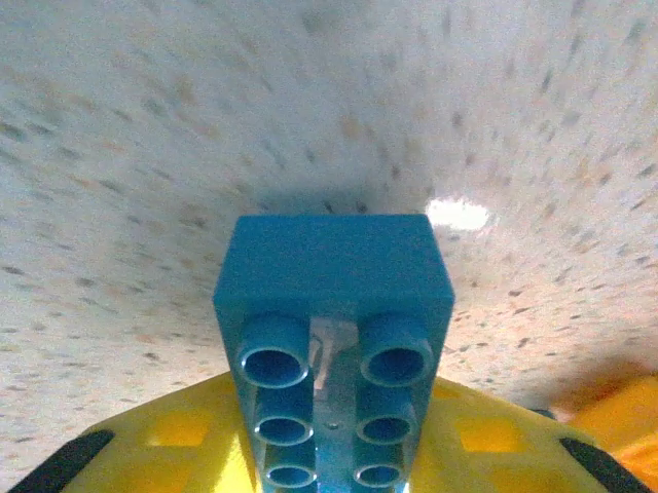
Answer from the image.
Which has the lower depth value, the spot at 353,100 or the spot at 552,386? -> the spot at 353,100
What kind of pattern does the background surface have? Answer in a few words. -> Grey and tan speckles
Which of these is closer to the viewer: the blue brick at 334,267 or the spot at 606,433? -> the blue brick at 334,267
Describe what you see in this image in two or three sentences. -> A blue toy building brick with round hollow studs is between two yellow gripper fingers with dark parts. Behind it is a pale, speckled surface with a bright reflection on it. Part of a blurry orange object shows at the lower right edge.
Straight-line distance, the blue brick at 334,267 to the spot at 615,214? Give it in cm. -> approximately 7 cm
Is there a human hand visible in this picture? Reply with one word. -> No
